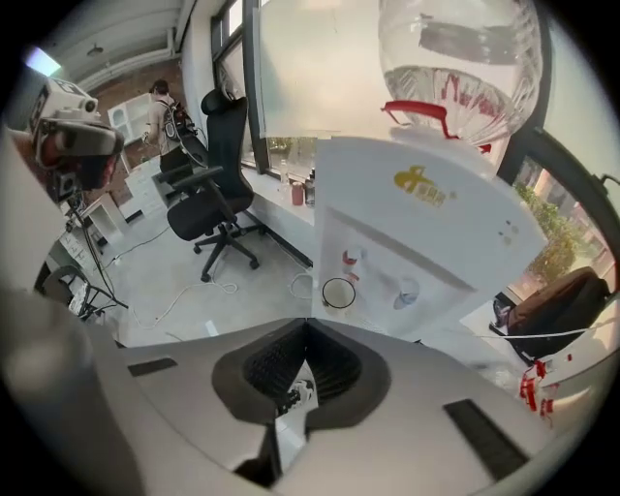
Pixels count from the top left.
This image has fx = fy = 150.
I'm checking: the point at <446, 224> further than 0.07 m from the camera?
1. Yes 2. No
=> 1
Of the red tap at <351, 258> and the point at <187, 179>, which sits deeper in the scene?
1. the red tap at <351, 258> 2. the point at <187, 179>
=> 2
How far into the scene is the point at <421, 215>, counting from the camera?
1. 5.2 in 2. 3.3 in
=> 1
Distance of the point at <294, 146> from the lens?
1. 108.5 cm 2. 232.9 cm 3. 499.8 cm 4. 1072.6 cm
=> 1
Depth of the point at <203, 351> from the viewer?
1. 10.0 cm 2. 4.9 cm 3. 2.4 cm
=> 2
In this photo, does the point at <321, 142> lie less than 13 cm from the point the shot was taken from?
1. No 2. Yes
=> 1
